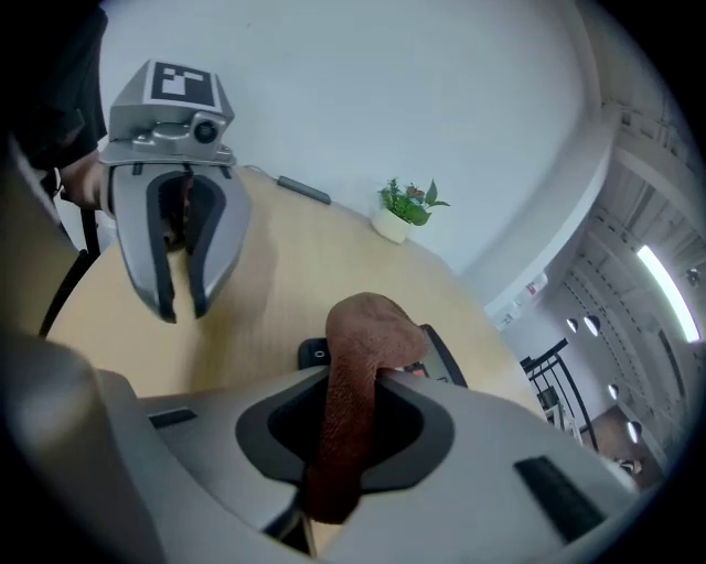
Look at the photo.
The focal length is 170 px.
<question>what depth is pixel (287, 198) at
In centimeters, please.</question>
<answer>Around 35.7 cm.</answer>
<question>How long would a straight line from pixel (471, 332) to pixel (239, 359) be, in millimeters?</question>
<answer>Around 479 mm, point to point.</answer>
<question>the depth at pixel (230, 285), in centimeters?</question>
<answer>I'd say 13.8 cm.</answer>
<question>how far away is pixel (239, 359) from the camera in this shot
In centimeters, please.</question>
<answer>Approximately 10.2 cm.</answer>
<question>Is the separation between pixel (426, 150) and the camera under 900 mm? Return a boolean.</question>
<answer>true</answer>
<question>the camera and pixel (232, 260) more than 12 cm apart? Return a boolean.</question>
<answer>false</answer>
